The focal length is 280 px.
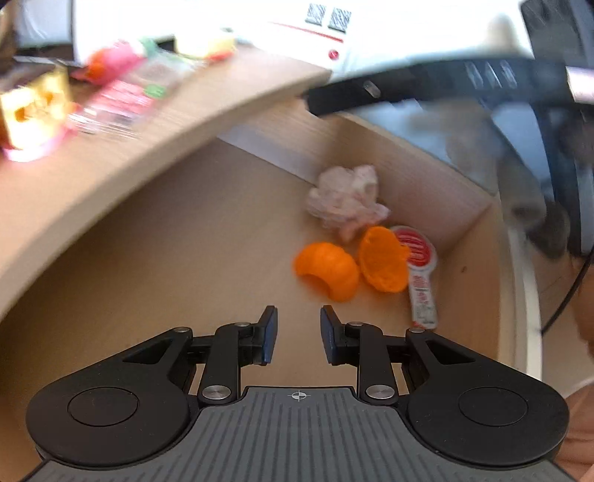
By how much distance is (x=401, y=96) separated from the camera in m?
0.156

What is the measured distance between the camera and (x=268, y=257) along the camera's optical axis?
0.762 ft

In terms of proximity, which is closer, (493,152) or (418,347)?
(418,347)

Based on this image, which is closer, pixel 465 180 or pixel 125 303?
pixel 125 303

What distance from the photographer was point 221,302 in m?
0.197

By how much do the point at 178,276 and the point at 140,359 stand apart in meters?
0.135

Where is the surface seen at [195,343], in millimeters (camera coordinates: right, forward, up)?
(-36, 90, -34)

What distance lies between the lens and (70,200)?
0.254 feet

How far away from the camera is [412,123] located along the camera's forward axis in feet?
0.791

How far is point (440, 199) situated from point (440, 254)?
0.064 m

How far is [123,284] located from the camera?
18.4cm

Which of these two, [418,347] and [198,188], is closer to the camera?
[418,347]

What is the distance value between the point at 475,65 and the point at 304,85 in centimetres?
13.0

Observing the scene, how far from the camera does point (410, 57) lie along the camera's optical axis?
0.198 meters

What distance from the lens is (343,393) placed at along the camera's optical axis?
6.1cm

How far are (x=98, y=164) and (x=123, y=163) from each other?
0.013 metres

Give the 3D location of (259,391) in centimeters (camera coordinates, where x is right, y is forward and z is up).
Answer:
(-0.9, 6.1, -3.5)
